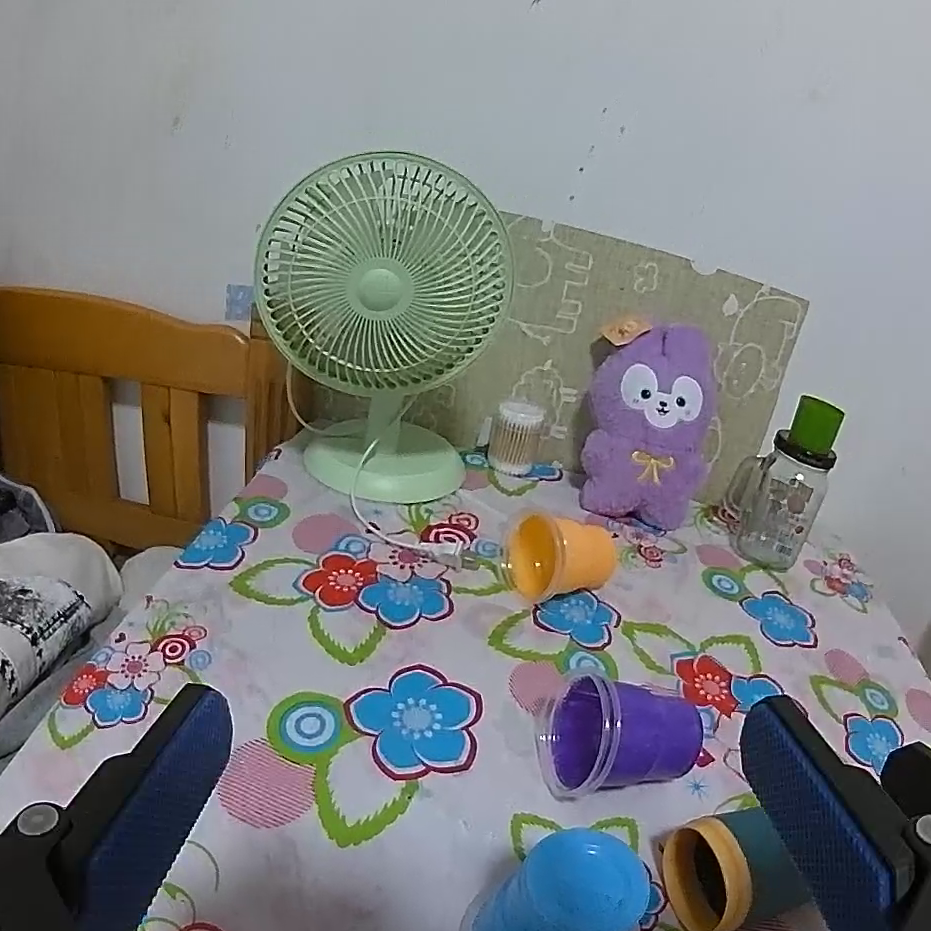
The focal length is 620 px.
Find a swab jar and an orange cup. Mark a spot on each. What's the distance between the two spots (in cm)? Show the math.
Swab jar: at (517, 437), depth ≈ 69.2 cm
Orange cup: at (562, 554), depth ≈ 46.5 cm
Offset in the image plane ≈ 11.9 cm
Depth offset = 69.2 - 46.5 = 22.7 cm
Straight-line distance = sqrt(offset in the image plane^2 + depth offset^2) = sqrt(11.9^2 + 22.7^2) = 25.6 cm
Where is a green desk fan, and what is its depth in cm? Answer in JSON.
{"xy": [384, 317], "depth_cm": 47.3}
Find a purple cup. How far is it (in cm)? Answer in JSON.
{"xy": [622, 734], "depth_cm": 30.8}
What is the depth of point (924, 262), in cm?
58.0
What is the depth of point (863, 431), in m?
0.694
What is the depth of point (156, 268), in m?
0.664
